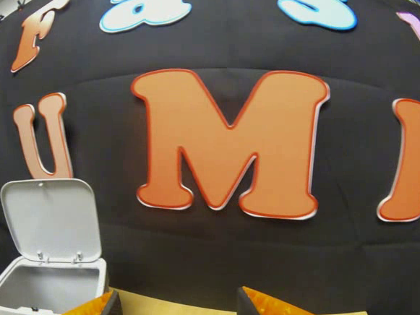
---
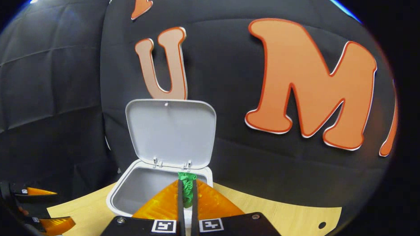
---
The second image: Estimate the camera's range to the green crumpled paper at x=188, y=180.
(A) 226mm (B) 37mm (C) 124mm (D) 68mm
(C) 124mm
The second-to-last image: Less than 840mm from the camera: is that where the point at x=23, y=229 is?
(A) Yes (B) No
(A) Yes
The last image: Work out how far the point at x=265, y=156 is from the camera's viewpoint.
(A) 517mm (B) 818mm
(A) 517mm
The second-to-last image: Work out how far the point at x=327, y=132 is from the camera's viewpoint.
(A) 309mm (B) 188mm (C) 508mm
(C) 508mm
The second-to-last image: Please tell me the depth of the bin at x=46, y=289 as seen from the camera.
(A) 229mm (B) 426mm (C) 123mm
(B) 426mm
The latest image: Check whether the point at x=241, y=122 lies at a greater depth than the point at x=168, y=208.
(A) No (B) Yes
(B) Yes
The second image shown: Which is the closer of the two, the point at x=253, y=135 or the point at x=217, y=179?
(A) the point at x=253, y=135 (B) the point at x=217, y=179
(A) the point at x=253, y=135
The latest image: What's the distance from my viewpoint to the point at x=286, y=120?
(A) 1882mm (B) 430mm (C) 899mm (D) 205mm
(B) 430mm
